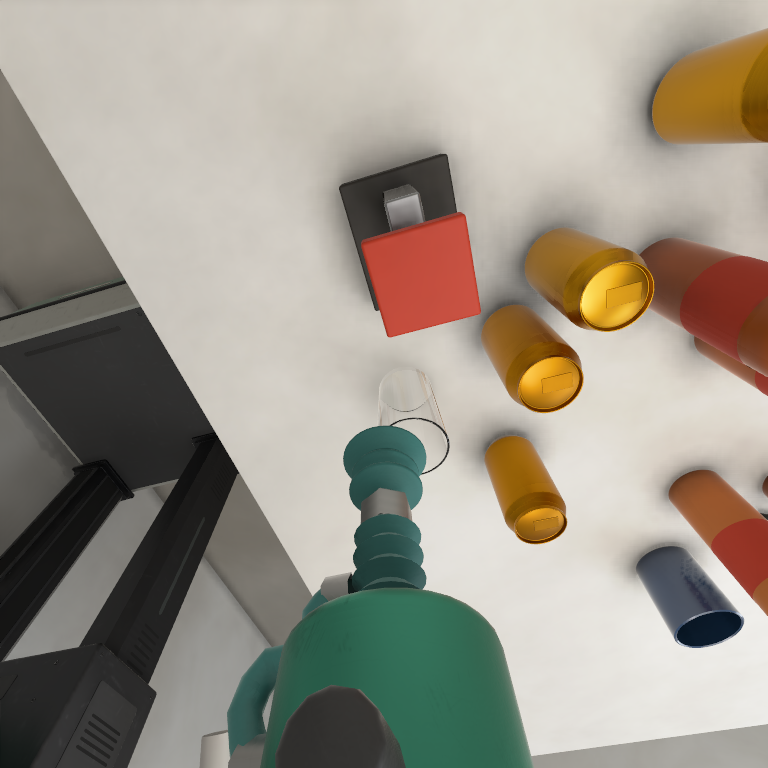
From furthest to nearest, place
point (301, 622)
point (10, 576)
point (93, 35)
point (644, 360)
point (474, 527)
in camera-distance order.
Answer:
point (10, 576) > point (474, 527) > point (644, 360) > point (93, 35) > point (301, 622)

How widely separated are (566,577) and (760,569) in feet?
0.859

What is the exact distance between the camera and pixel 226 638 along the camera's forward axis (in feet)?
5.500

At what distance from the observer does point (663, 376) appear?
1.497 feet

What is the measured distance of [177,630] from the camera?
1426mm

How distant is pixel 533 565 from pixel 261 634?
5.895ft

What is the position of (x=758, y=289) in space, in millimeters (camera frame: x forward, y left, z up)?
(270, -247, 62)

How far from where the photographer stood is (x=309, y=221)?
369 mm

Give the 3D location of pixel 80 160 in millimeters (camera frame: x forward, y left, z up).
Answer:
(342, 253, 187)

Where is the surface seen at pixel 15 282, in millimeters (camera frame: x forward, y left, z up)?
(1103, 993, 274)

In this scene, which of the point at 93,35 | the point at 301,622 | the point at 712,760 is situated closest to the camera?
the point at 301,622

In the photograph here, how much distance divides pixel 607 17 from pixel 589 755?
92.02 inches

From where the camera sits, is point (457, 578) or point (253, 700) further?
point (457, 578)

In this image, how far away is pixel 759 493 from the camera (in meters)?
0.549

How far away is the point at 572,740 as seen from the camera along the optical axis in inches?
36.21

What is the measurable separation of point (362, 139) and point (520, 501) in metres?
0.358

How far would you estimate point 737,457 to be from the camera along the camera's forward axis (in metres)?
0.517

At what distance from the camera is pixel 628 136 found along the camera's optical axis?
13.43 inches

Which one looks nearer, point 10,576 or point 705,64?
point 705,64

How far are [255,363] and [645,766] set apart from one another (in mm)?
2227

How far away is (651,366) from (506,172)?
0.268 metres

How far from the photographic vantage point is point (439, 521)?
0.563 meters

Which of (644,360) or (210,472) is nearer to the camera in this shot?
(644,360)
